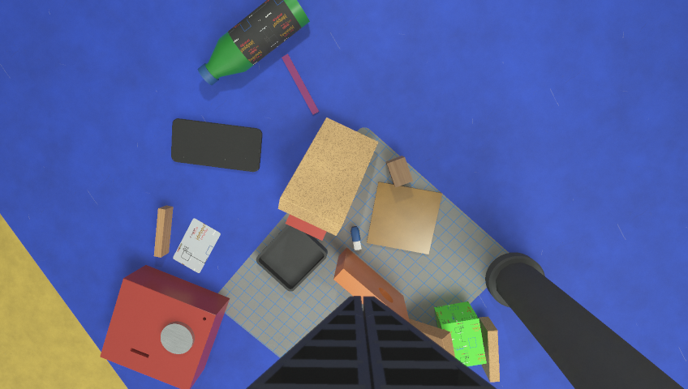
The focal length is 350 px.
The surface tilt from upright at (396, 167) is 90°.
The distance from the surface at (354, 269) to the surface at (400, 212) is 12.1 cm.
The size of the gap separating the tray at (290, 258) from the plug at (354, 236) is 4.6 cm.
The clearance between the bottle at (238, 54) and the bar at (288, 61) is 1.7 cm.
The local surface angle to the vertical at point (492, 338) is 89°.
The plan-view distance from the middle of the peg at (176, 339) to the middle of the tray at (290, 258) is 21.8 cm.
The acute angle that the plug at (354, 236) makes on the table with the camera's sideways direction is 80°.
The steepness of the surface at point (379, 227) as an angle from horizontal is 0°.
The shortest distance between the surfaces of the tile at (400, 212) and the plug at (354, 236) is 1.0 cm.
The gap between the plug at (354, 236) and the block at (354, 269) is 0.8 cm.
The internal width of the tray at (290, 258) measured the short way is 7.7 cm.
